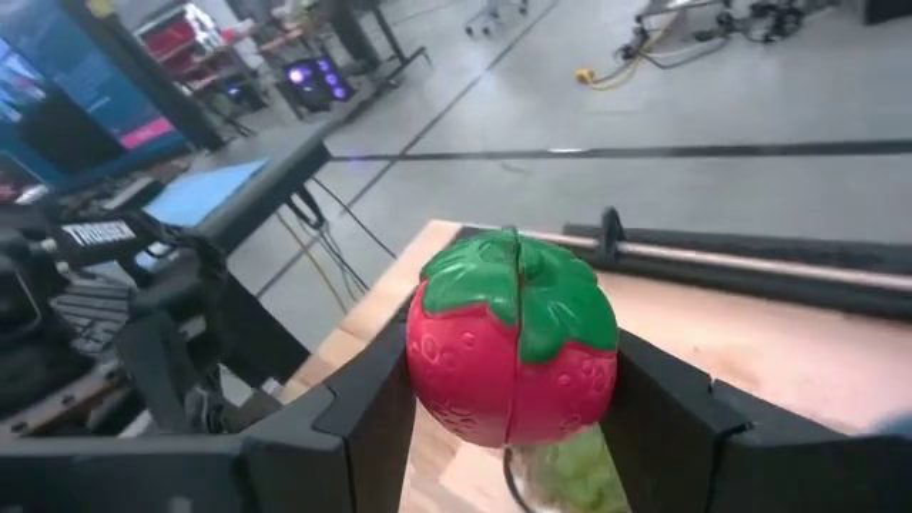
Could you estimate how far the red toy strawberry at column 510, row 332 is from the camera in cm? Leave out the unit.
7.7
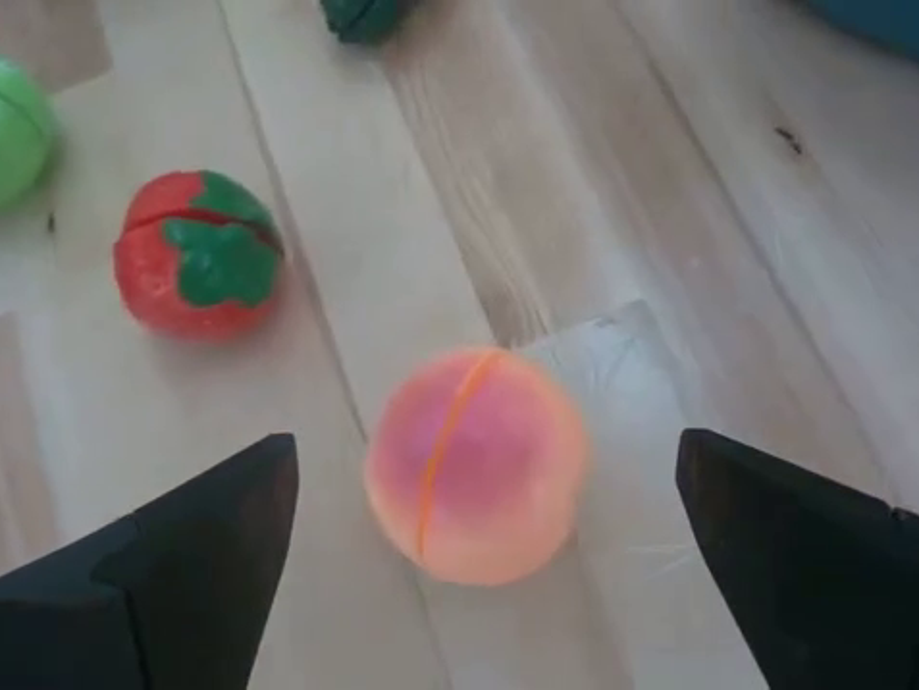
Could you estimate how far the pink peach at column 476, row 467 is from the camera in cm? Leave out the unit.
12.7
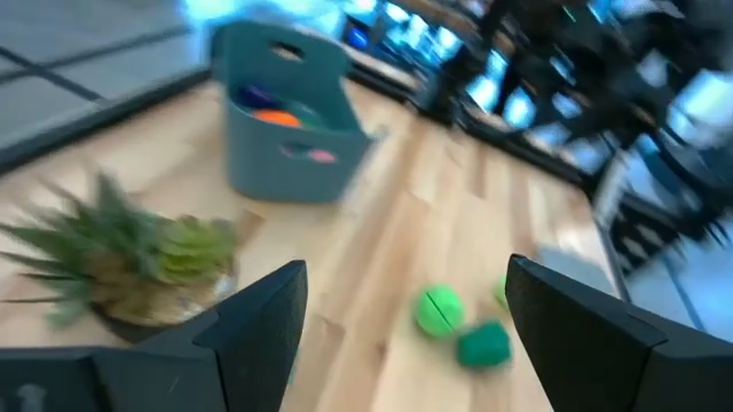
Could you estimate how far the green toy at column 439, row 307 is from the camera in cm? Leave out the unit.
36.5
